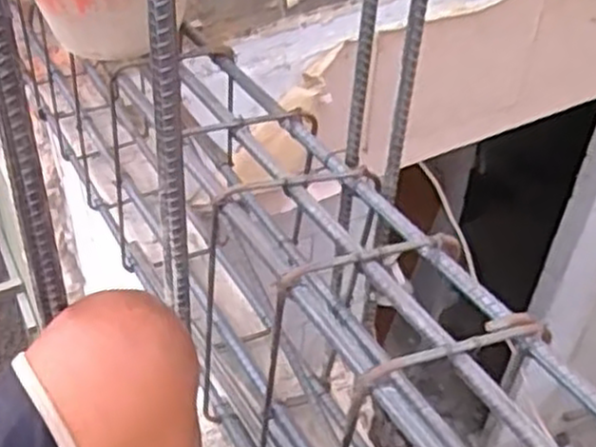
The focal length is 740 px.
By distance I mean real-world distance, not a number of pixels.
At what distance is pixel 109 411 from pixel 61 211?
1247 millimetres

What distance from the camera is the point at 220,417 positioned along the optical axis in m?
0.86

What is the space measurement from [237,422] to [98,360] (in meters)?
0.40

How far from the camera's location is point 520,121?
219.7cm

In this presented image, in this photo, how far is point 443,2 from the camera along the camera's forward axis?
1.76 metres

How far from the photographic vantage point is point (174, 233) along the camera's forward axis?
54.2 centimetres

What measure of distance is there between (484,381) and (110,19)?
0.50m

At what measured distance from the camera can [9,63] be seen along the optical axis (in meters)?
0.39

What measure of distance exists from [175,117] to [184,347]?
158mm

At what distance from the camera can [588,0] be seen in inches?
79.95

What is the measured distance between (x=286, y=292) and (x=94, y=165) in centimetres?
73.5

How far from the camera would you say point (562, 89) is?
7.236 ft

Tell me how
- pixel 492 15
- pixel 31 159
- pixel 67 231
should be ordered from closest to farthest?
pixel 31 159 < pixel 67 231 < pixel 492 15

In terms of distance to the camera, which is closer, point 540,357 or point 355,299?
point 540,357

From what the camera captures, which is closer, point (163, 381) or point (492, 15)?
point (163, 381)

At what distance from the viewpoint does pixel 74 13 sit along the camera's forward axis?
2.454 feet

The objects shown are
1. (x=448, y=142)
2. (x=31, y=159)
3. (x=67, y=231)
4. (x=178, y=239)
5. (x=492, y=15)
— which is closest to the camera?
(x=31, y=159)

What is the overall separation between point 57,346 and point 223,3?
116.9 centimetres

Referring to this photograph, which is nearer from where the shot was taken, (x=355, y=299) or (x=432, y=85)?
(x=355, y=299)

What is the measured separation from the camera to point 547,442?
49.3 centimetres

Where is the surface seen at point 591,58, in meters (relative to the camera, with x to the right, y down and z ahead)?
(0.786, -0.458, 2.180)

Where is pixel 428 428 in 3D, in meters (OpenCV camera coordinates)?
(0.077, 0.127, 0.503)

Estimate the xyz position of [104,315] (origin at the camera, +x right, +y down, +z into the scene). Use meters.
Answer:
(-0.134, 0.063, 0.503)
